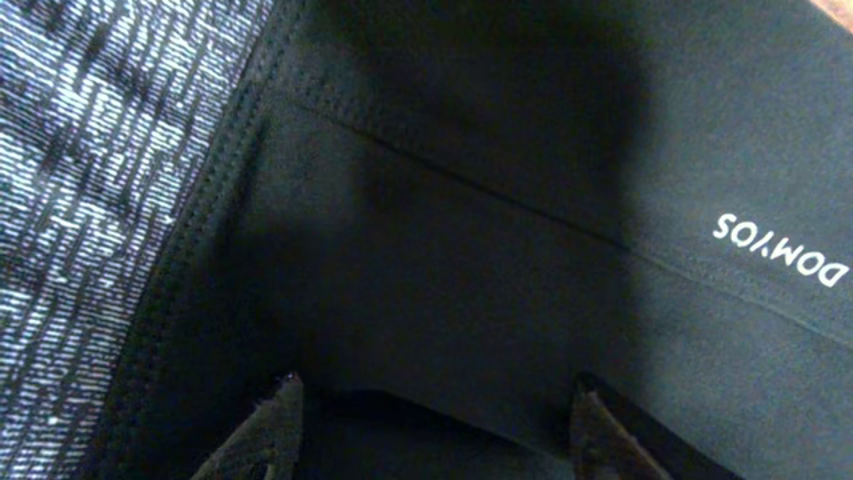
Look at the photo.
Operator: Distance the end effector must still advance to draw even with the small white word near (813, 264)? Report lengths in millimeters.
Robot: 39mm or so.
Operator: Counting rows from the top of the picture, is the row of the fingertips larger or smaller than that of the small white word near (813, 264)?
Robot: The row number is larger for the fingertips.
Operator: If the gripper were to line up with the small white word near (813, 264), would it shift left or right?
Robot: Right, as far as I can tell.
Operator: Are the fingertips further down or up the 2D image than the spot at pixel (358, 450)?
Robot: In the 2D image, the fingertips appear further up.
